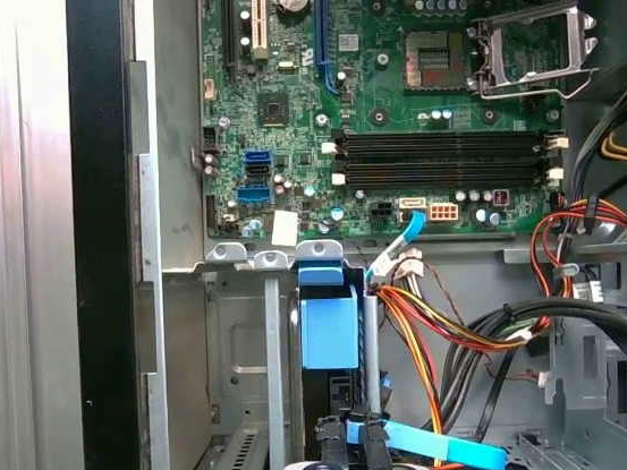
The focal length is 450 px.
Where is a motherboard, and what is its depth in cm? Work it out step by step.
Pixel: (348, 121)
Edge pixels: (203, 119), (561, 119)
Span in the image = 561 - 203 = 358 px
Actual span ≈ 24.6 cm
Distance = focal length · actual span / span in the image = 450 · 24.6 / 358 = 30.9 cm
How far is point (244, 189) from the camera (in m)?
0.30
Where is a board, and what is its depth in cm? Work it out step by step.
Pixel: (369, 28)
Edge pixels: (203, 119), (560, 119)
Span in the image = 560 - 203 = 357 px
Actual span ≈ 24.5 cm
Distance = focal length · actual span / span in the image = 450 · 24.5 / 357 = 30.9 cm
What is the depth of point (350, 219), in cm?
30.7
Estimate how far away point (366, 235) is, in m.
0.31
